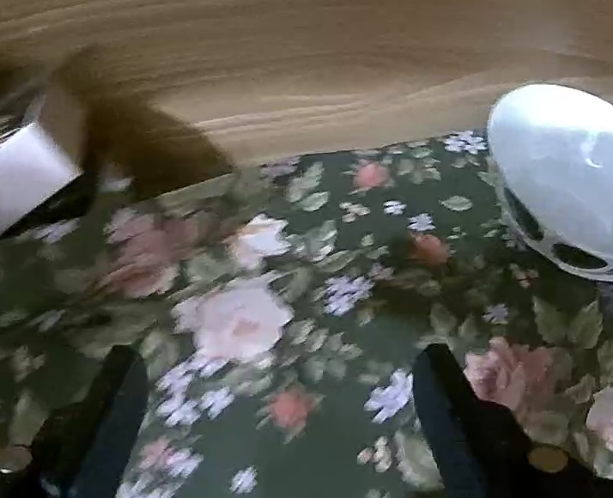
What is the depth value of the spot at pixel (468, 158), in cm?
approximately 34 cm
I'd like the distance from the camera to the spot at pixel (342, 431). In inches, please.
approximately 9 in
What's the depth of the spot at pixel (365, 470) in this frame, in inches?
approximately 9 in
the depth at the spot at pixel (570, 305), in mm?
approximately 275 mm
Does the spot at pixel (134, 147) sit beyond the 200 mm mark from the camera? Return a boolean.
true
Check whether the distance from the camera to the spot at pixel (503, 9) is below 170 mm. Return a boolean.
false
